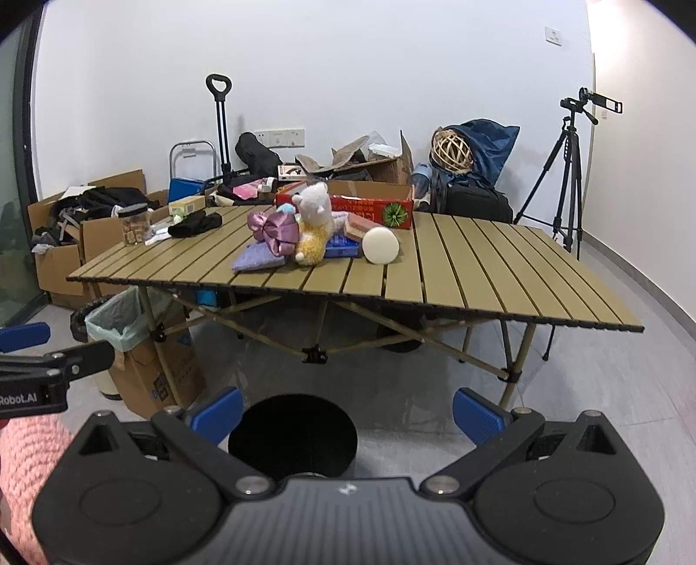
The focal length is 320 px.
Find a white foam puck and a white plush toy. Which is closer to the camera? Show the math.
White foam puck: at (380, 244), depth: about 53.3 cm
White plush toy: at (312, 203), depth: about 47.0 cm
Compare the depths: 47.0 < 53.3
Closer: white plush toy
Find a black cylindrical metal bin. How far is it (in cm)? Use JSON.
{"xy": [283, 436], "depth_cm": 62.2}
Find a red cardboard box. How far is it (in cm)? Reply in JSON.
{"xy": [383, 203], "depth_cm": 70.2}
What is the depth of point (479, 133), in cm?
108.9
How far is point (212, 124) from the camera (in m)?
1.328
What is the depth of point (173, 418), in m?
0.080
